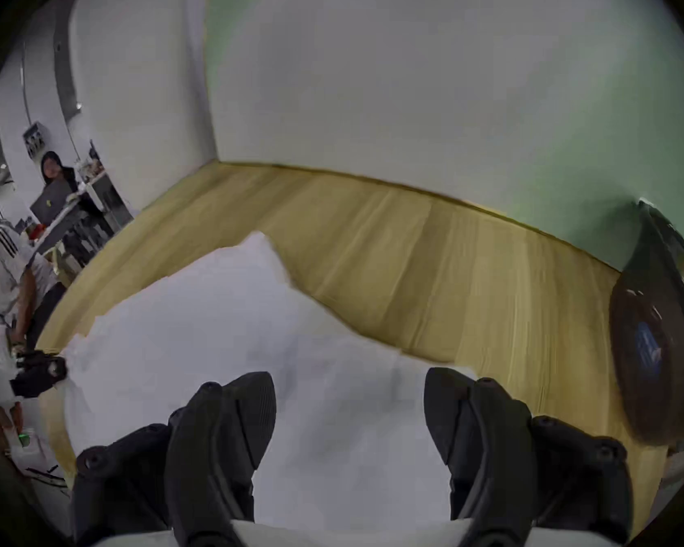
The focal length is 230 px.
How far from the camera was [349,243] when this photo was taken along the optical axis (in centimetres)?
28.8

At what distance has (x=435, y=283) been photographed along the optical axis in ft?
0.794

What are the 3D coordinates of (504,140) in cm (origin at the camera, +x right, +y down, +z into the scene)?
(22.7, -18.8, 23.7)

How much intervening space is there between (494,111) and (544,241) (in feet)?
0.713

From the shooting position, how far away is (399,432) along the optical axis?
0.147 meters

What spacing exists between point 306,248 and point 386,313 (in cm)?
12.9

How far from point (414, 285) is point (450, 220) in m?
0.141

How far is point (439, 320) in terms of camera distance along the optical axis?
0.213 meters

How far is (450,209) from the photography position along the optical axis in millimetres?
330

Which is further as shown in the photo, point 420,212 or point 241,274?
point 420,212

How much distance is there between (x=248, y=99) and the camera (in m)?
0.361

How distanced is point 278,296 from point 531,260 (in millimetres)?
336

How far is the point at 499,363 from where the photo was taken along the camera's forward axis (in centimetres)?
17.7

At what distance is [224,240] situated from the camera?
0.306m

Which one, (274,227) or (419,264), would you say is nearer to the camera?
(419,264)

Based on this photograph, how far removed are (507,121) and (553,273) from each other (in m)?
0.224

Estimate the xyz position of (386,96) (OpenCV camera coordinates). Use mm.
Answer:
(64, -264, 275)

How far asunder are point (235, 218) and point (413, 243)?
10.70 inches

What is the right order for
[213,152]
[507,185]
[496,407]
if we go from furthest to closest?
[213,152], [507,185], [496,407]

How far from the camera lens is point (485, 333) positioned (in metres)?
0.199

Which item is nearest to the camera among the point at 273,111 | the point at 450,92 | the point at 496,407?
the point at 496,407

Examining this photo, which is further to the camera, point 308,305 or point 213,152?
point 213,152

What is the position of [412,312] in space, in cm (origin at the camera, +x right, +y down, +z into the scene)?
(7.0, 3.9, 22.1)
